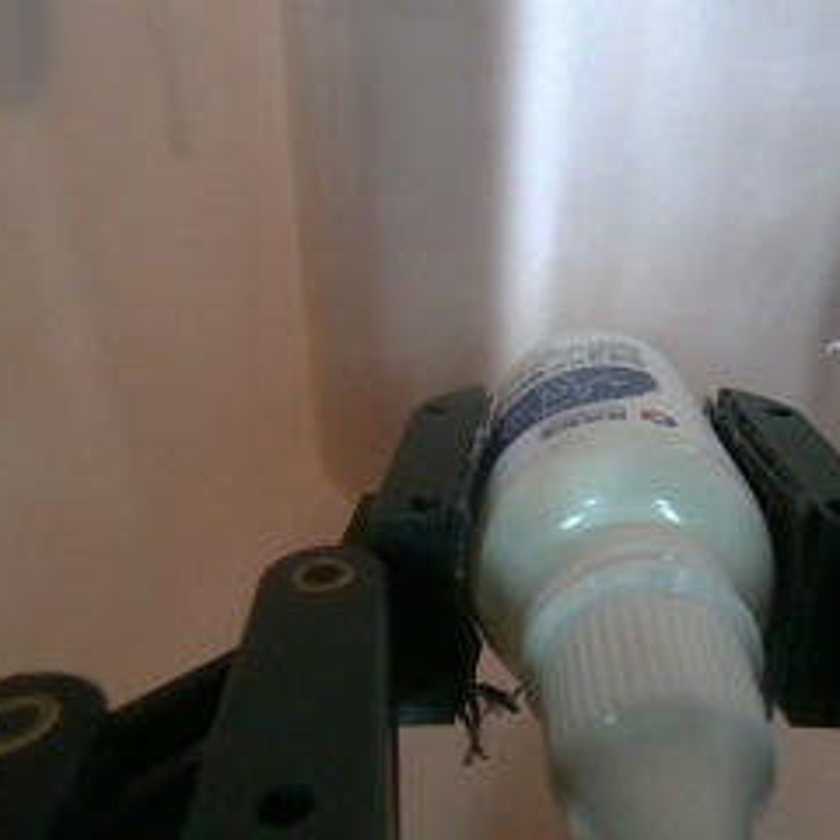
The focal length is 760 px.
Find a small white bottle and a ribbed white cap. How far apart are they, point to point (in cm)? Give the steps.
Small white bottle: pixel (621, 572), depth ≈ 6.7 cm
Ribbed white cap: pixel (645, 659), depth ≈ 6.0 cm
Difference in the image plane ≈ 0.6 cm
Depth difference = 6.7 - 6.0 = 0.7 cm
Straight-line distance = √(difference in the image plane² + depth difference²) = √(0.6² + 0.7²) = 0.9 cm
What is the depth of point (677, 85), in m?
0.118
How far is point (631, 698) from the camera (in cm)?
5.8
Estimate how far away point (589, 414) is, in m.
0.084
